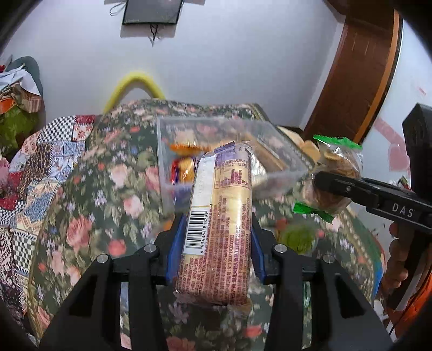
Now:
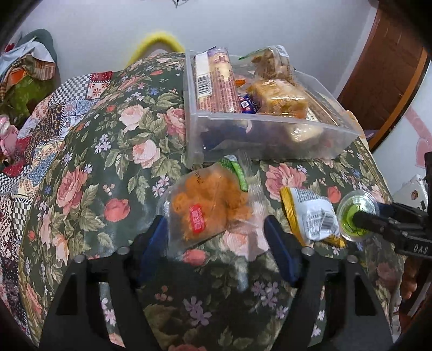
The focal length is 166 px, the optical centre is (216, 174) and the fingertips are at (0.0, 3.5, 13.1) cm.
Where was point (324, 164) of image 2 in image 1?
[274, 200]
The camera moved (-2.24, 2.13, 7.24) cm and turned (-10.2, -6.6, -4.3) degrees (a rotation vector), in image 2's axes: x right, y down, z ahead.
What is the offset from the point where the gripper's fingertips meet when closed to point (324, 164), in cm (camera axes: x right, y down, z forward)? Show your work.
Same point in image 1: (274, 200)
Lens distortion: too large to triangulate
Estimated depth: about 21.2 cm
Right of the camera: about 16.4 cm
Down from the camera: about -1.5 cm
Offset = (right, down, depth) - fingertips = (16.4, -1.5, 21.2) - (0.0, 3.5, 13.1) = (16.4, -5.0, 8.1) cm
Between the fingers? no
